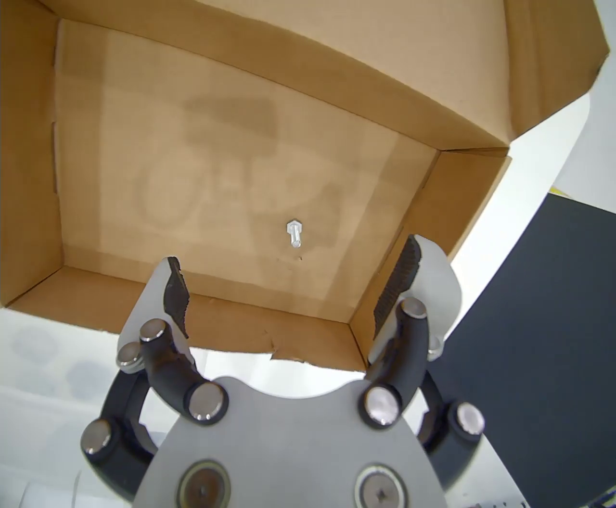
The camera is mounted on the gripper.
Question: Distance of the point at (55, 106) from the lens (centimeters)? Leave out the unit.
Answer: 16.0

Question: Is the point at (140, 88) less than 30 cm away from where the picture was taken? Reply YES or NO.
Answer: YES

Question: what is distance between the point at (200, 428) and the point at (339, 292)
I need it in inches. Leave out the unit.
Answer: 8.4

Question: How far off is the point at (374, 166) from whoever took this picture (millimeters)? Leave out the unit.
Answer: 198

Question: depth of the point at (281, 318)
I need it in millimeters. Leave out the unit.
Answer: 247

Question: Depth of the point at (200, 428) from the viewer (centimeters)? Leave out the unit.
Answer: 5.3

